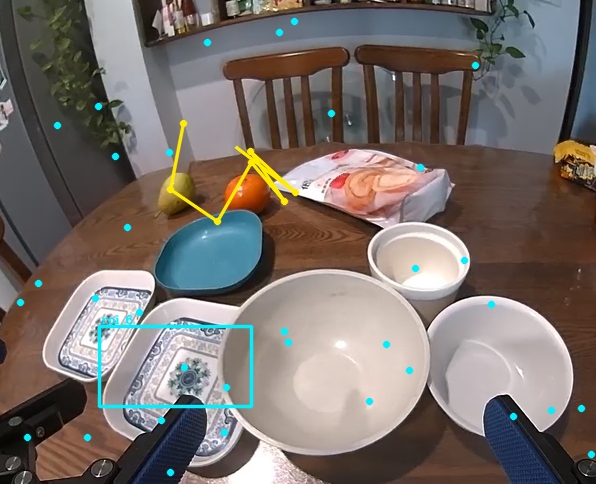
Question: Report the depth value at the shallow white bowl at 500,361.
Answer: 21.9 cm

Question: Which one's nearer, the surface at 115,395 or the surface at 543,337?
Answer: the surface at 543,337

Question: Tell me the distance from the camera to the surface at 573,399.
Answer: 17.9 cm

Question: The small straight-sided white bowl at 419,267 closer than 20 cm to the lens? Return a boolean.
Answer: false

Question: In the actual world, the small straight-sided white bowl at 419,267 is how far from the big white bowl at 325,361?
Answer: 11.9 cm

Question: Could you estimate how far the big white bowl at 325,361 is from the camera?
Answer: 24.9 cm

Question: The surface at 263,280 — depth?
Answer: 34.7 cm

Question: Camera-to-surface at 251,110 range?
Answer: 129.5 cm

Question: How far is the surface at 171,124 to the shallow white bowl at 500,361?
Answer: 147.6 cm

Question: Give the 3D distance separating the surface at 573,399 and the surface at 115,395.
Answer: 40.8 cm

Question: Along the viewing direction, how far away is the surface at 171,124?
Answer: 133.9 cm

